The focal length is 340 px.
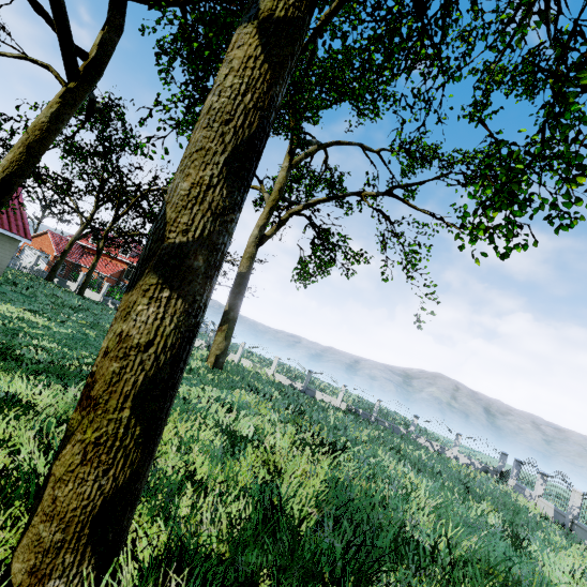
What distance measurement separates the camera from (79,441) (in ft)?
10.7

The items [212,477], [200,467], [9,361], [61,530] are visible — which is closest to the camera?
[61,530]

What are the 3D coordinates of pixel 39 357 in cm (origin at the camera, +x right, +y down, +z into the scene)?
(-805, 200, 1078)

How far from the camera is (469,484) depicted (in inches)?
745

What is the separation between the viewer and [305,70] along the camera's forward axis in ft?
45.6

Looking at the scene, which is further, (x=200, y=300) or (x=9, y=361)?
(x=9, y=361)

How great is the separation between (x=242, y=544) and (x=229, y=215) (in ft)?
16.5

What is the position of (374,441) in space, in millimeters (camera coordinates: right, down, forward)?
(4258, 7816, 18422)

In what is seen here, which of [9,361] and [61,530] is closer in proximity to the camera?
[61,530]

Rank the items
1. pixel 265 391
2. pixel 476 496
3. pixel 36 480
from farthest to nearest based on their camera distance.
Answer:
1. pixel 265 391
2. pixel 476 496
3. pixel 36 480

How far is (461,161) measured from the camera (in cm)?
2142

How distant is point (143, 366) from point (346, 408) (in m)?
26.1

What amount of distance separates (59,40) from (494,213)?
40.8 ft

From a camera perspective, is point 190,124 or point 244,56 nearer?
point 244,56

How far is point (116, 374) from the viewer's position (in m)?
3.29

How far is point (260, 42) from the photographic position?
354 centimetres

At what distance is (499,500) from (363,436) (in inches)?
276

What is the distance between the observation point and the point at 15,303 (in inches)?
681

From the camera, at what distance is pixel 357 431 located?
19.2m

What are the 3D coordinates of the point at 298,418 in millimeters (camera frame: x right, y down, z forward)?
(210, 5835, 16277)

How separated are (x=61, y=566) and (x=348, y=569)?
167 inches

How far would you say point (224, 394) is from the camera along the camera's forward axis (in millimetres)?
15388

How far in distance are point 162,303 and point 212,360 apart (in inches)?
776
